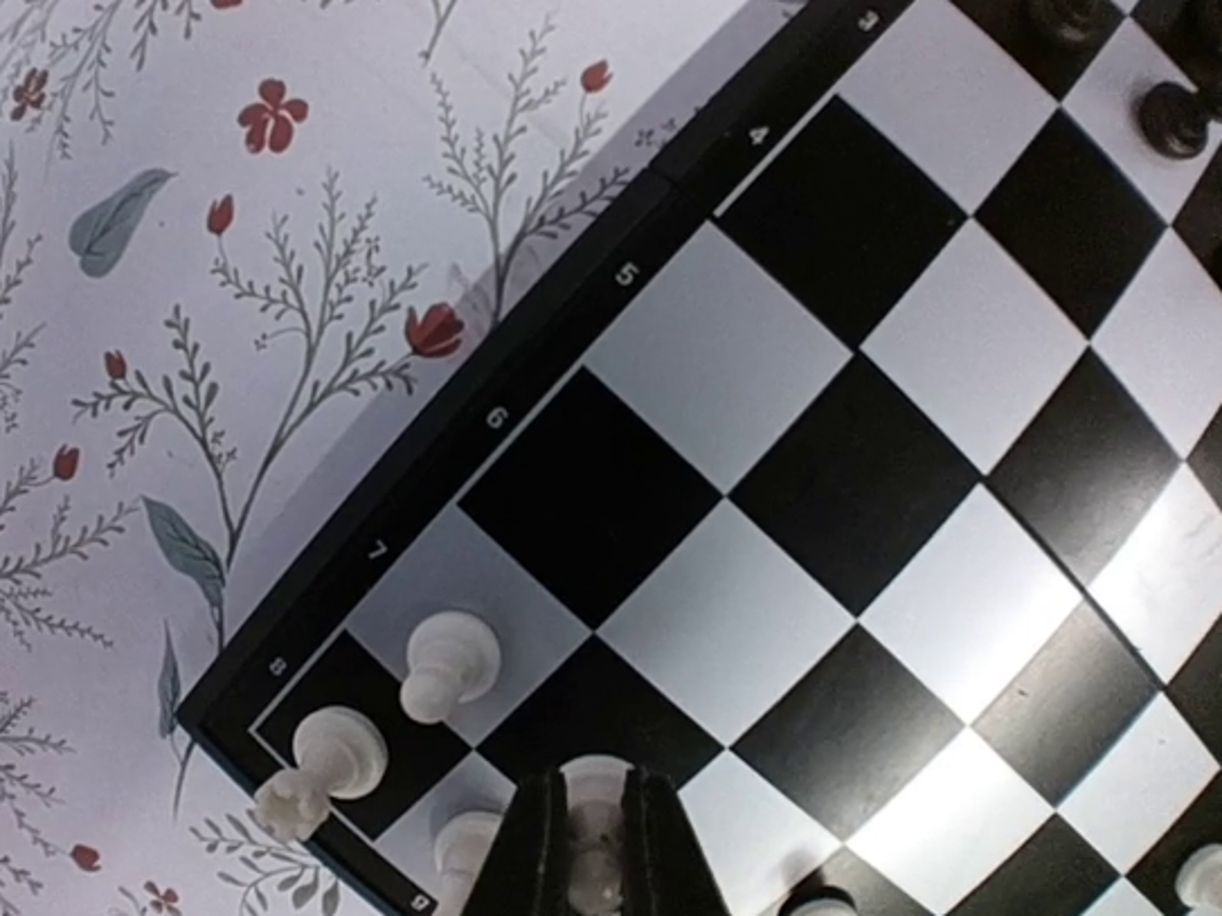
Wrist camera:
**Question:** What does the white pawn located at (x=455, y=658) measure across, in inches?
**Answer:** 0.6 in

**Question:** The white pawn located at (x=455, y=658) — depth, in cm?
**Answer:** 11.9 cm

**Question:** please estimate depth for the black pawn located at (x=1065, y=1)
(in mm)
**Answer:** 108 mm

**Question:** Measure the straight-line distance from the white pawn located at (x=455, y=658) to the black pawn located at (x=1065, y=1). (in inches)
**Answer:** 6.2 in

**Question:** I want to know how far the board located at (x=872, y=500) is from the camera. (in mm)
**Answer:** 121 mm

